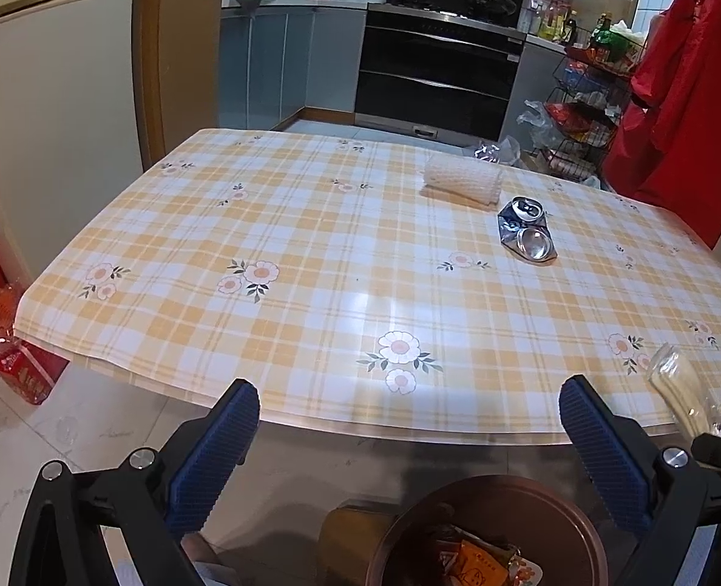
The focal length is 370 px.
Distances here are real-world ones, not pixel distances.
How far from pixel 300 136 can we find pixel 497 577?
0.811m

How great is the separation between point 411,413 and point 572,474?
693 mm

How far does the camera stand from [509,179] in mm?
652

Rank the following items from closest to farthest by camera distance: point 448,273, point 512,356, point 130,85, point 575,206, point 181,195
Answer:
point 512,356, point 448,273, point 181,195, point 575,206, point 130,85

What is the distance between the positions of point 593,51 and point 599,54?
0.117 ft

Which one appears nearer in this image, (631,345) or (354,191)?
(631,345)

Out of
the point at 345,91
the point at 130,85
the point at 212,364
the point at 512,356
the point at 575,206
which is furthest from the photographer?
the point at 345,91

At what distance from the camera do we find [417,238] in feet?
1.549

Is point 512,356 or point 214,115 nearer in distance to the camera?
point 512,356

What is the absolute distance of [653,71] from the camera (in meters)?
0.598

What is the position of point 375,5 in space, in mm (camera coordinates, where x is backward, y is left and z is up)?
(-1613, -33, 1571)

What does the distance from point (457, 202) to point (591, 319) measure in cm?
27.4

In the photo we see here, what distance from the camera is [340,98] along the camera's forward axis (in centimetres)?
205.5

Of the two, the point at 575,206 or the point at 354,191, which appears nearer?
the point at 354,191

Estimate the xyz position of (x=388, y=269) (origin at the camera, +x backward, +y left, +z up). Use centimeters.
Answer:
(-42.3, -3.2, 2.7)

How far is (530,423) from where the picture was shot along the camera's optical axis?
28.7cm

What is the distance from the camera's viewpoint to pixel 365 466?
2.393ft

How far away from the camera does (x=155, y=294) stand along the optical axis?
359mm

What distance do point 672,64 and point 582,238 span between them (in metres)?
0.607

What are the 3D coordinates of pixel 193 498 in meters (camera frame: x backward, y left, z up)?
(-0.072, 0.040, -0.048)

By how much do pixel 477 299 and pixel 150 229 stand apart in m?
0.425

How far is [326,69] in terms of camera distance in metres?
1.935

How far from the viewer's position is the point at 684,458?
54 mm
